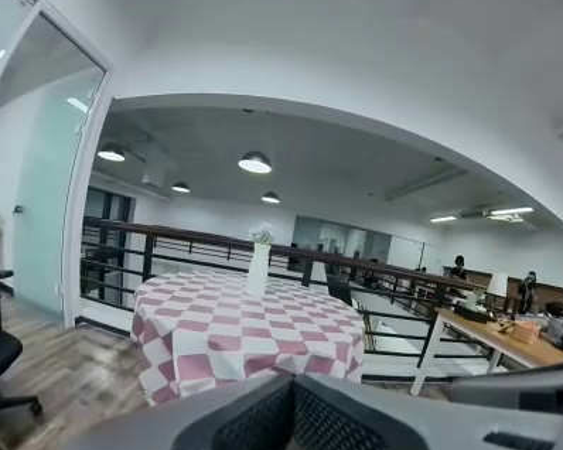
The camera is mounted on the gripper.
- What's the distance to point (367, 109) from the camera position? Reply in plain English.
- The depth is 1.67 metres.
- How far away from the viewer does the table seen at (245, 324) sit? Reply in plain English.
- Somewhere near 0.58 metres.
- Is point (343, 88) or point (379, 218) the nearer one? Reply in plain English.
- Point (343, 88) is closest.
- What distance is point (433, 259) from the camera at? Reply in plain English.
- Point (433, 259) sits about 5.96 metres away.
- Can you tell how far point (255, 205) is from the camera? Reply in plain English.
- Estimated at 6.24 metres.
